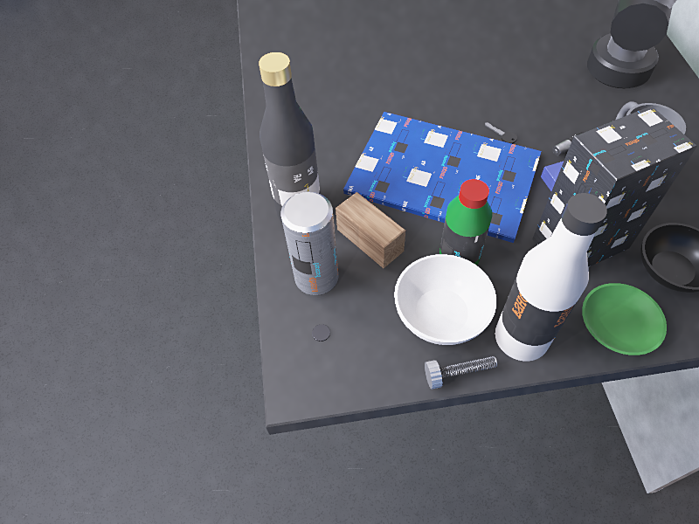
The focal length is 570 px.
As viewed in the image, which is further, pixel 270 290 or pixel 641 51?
pixel 641 51

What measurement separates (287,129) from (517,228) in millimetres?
311

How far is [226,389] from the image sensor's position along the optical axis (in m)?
1.571

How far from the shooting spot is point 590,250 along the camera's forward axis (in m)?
0.646

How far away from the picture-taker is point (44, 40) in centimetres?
245.8

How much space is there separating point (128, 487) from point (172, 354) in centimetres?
36.6

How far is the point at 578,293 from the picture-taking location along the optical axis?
511mm

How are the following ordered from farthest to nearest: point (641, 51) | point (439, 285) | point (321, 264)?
point (641, 51)
point (439, 285)
point (321, 264)

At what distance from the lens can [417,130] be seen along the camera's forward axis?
81.1 cm

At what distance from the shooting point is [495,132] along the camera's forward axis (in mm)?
816

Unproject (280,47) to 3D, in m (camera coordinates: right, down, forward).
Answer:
(-0.114, -0.352, 0.938)

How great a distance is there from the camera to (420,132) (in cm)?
80.8

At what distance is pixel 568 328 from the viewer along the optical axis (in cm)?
64.6

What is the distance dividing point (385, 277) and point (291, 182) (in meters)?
0.159

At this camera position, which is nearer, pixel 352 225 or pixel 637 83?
pixel 352 225

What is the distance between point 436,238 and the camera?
719 mm

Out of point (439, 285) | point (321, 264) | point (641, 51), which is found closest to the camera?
point (321, 264)

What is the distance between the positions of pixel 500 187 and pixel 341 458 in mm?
956

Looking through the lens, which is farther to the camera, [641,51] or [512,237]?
[641,51]

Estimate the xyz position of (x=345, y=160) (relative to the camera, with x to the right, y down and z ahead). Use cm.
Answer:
(-0.5, -14.2, 79.7)

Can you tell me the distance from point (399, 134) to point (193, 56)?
184.3 cm

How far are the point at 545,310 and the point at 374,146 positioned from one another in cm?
36.7

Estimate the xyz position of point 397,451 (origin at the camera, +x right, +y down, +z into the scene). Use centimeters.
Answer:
(12.2, 48.7, 146.5)
